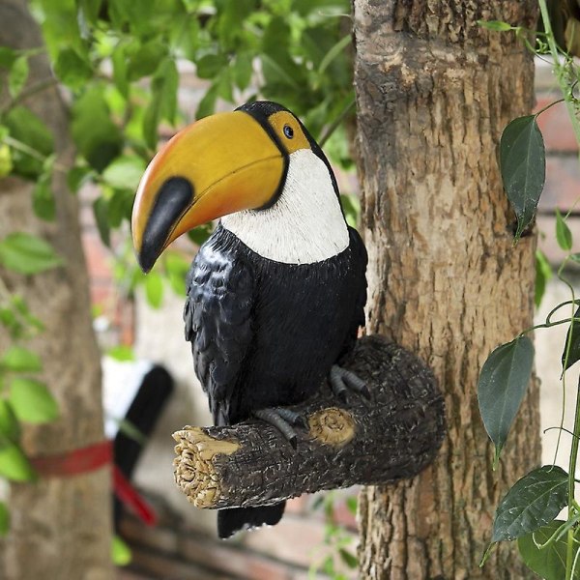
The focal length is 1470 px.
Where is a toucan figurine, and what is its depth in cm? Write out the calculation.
Position in the image: (259, 268)
Edge pixels: (236, 109), (278, 519)
Apparent span = sqrt((278 - 236)^2 + (519 - 109)^2) = 412 px
True span: about 28.2 cm
Depth = focal length * true span / apparent span = 1470 * 28.2 / 412 = 100.6 cm
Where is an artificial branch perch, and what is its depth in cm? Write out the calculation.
Position in the image: (326, 438)
Edge pixels: (181, 486), (442, 397)
Apparent span = sqrt((442 - 181)^2 + (486 - 397)^2) = 276 px
True span: about 19.2 cm
Depth = focal length * true span / apparent span = 1470 * 19.2 / 276 = 102.3 cm
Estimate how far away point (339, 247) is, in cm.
102.3
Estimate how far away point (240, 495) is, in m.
0.956
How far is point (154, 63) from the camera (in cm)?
121.4
